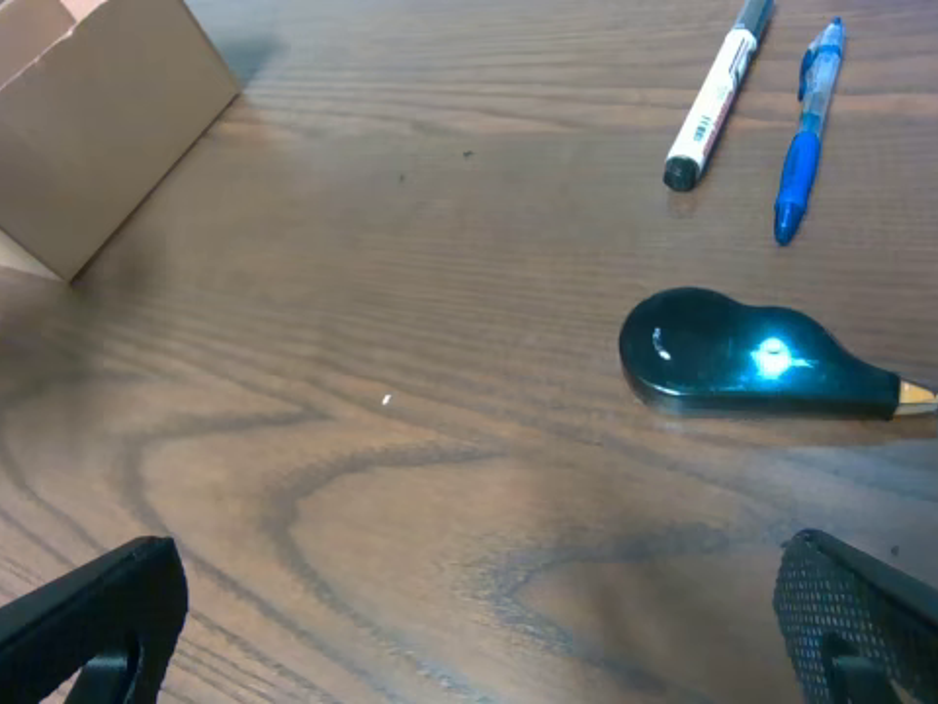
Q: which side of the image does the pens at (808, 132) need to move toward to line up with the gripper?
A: left
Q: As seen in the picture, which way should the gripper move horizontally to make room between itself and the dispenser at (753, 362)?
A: left
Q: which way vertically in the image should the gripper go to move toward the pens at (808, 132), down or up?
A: up
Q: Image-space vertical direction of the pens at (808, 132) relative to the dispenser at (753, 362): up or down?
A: up
